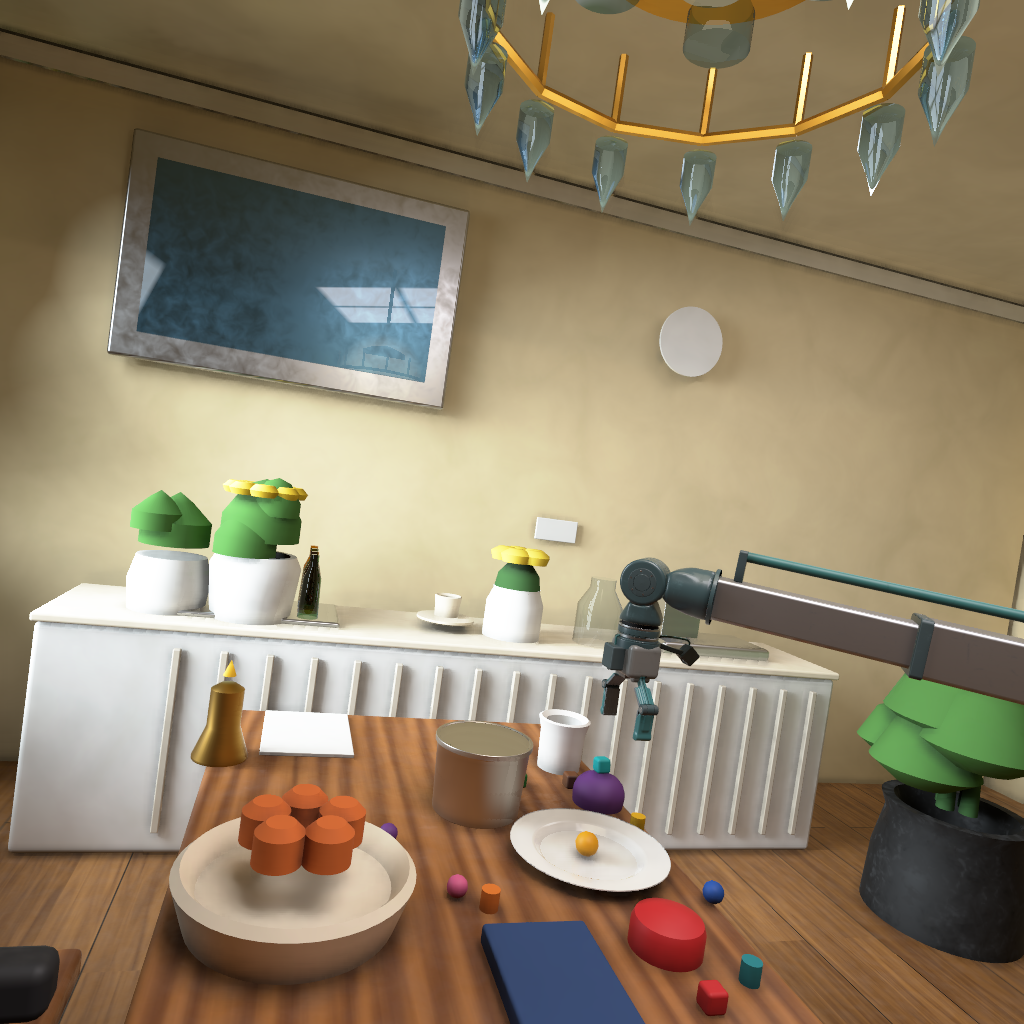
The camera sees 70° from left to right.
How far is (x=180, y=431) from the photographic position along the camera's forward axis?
2.899 meters

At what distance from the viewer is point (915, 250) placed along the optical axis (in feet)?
11.396

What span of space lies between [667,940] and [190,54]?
3.097 m

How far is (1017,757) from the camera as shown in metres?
2.288

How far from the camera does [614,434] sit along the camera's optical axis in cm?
340.4

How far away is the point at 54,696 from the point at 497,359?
207.3 centimetres

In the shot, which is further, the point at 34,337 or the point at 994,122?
the point at 34,337

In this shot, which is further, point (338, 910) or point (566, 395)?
point (566, 395)

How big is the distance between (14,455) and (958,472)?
175.84 inches

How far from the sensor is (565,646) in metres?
2.760

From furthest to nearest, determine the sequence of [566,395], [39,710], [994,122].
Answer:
1. [566,395]
2. [994,122]
3. [39,710]

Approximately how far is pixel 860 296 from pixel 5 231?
148.86 inches

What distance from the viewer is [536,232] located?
10.612ft

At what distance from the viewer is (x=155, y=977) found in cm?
78.8

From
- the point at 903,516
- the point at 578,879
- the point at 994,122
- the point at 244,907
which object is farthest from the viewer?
the point at 903,516

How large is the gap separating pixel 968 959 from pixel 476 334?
2893 millimetres

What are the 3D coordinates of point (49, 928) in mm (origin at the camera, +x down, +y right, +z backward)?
(1094, -1215, -1918)

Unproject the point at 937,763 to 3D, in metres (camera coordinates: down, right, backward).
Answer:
(0.845, 1.429, -2.454)

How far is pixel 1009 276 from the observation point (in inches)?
142.91

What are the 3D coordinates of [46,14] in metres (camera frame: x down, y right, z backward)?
(-1.709, -1.600, -2.510)

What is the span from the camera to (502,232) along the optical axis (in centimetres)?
319.3

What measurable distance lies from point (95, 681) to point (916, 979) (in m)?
2.676

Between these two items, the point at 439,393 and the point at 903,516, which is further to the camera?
the point at 903,516
